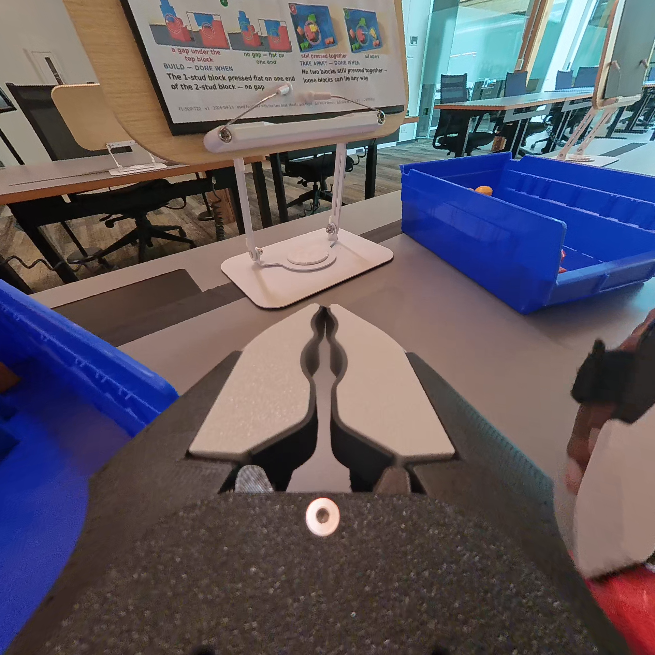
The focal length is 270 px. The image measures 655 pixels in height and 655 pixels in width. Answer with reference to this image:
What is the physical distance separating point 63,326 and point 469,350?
30.2 centimetres

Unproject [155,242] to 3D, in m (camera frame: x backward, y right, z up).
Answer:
(-2.284, -1.433, 0.707)

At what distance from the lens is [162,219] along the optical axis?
2762mm

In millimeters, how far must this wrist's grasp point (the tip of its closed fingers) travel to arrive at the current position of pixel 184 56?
264

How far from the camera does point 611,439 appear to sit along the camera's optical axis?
97mm

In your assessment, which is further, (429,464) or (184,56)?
(184,56)

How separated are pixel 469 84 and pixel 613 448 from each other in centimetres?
672.4

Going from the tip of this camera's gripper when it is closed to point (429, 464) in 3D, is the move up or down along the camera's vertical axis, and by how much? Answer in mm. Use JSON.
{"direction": "down", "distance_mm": 40}

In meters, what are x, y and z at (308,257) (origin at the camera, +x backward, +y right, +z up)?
(-0.398, -0.028, 0.101)

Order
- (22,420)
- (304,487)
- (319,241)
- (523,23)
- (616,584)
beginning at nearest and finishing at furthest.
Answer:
(616,584) < (304,487) < (22,420) < (319,241) < (523,23)

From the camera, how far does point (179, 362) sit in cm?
26.7

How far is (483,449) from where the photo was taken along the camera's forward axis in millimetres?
65

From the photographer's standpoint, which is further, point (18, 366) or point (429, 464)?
point (18, 366)

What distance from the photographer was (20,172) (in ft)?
4.297

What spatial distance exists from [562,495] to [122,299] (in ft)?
1.549

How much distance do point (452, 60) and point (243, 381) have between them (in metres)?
7.063

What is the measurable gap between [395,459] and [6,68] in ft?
24.064

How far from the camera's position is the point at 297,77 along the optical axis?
282mm

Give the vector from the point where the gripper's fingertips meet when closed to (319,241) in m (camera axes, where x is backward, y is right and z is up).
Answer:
(-0.311, -0.012, 0.133)

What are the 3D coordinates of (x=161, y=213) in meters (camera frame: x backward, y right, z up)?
(-2.901, -1.749, 1.201)

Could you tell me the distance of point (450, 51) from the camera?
475.4 cm

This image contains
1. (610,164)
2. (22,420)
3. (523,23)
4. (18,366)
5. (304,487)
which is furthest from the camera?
(523,23)

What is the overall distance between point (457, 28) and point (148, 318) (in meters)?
7.025

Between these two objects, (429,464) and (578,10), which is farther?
(578,10)

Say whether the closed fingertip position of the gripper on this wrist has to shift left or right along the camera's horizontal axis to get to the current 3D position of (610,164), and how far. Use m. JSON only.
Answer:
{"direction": "right", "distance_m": 0.875}

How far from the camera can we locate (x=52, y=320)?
0.502 feet

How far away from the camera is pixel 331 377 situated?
0.803ft
